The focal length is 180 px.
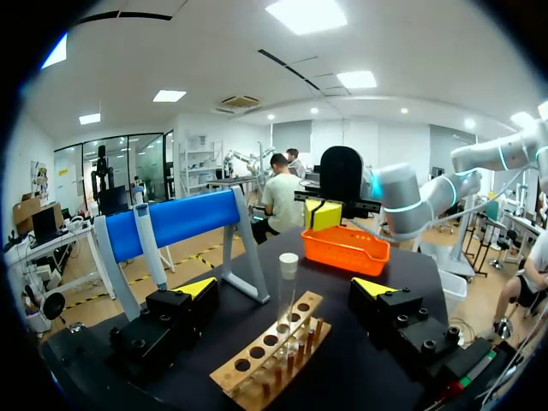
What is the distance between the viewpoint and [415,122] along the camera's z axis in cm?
356.4

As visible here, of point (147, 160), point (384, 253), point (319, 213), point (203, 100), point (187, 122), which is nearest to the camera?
point (319, 213)

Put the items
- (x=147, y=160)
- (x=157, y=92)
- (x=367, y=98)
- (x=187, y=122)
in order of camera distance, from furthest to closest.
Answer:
(x=147, y=160), (x=187, y=122), (x=367, y=98), (x=157, y=92)

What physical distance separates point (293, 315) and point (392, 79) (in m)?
3.440

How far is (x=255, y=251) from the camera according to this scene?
1.293 ft

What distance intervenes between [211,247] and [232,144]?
157.22 inches

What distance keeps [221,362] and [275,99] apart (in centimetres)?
456.2

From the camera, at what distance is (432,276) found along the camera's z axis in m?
0.431

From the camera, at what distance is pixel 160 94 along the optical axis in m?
2.298

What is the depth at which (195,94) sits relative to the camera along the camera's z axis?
2.800m

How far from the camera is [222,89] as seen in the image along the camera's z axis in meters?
2.807

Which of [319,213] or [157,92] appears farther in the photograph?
[157,92]

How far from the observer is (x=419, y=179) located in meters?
3.932

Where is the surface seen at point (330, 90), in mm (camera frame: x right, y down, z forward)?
(967, -2507, 2967)

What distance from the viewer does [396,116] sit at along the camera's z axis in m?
3.560

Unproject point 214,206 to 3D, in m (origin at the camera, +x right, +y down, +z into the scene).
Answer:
(-0.129, -0.014, 0.331)

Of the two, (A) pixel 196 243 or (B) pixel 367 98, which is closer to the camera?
(A) pixel 196 243

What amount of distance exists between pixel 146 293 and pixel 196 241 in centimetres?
120.0

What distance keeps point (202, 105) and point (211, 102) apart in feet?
1.016

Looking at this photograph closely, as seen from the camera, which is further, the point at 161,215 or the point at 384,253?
the point at 384,253

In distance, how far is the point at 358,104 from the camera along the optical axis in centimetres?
338.6

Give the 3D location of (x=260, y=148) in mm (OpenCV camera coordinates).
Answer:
(-388, -1184, 3119)

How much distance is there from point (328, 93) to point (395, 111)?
1778 mm
